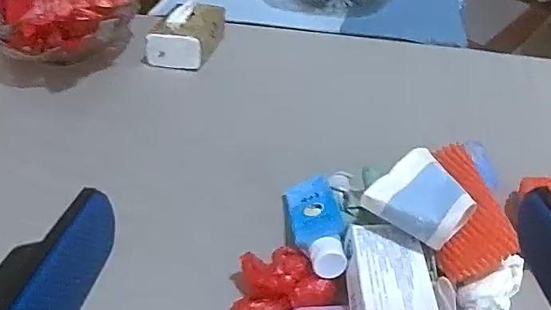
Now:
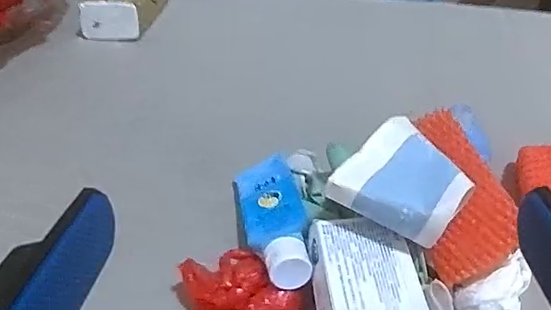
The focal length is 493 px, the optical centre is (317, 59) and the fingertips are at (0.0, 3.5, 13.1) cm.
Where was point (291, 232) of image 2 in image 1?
[331, 234]
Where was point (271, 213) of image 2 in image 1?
[314, 220]
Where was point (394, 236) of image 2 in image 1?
[411, 239]
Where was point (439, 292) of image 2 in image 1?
[445, 287]
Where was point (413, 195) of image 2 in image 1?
[428, 208]
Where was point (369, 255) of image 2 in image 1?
[391, 252]
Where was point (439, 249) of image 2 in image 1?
[446, 252]
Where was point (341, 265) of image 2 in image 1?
[369, 259]
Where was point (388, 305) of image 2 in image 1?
[404, 292]
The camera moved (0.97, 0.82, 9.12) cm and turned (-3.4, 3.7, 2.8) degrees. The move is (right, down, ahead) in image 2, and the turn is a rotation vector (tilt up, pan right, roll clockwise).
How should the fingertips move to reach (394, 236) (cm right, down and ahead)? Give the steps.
In image 1: (411, 239)
Lens distortion: too large to triangulate
Estimated depth ≈ 29.4 cm
Right of the camera ≈ 4.8 cm
Down from the camera ≈ 11.2 cm
From the fingertips = (right, down, depth) - fingertips = (4.8, 11.2, 29.4) - (0.0, 3.5, 13.1) = (4.8, 7.7, 16.3) cm
Would the fingertips close on that exact spot? no
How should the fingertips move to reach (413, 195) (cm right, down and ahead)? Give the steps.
In image 1: (428, 208)
Lens distortion: too large to triangulate
Estimated depth ≈ 27.8 cm
Right of the camera ≈ 5.6 cm
Down from the camera ≈ 8.0 cm
From the fingertips = (right, down, depth) - fingertips = (5.6, 8.0, 27.8) - (0.0, 3.5, 13.1) = (5.6, 4.5, 14.7) cm
Would the fingertips close on that exact spot? no
